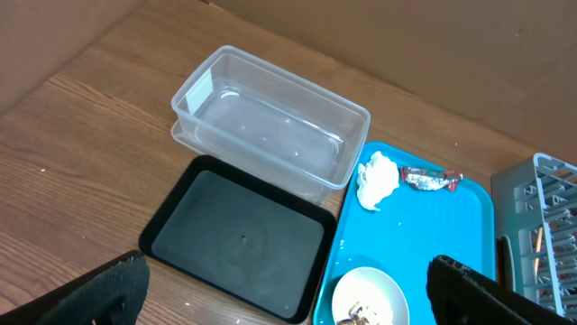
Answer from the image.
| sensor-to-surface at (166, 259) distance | 448 mm |
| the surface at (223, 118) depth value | 593 mm |
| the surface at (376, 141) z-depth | 653 mm |
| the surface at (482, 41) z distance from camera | 591 mm |
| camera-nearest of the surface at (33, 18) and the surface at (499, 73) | The surface at (33, 18) |
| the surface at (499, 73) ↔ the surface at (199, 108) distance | 643 mm |
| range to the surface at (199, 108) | 570 mm |
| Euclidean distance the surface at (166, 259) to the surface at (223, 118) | 284 mm |
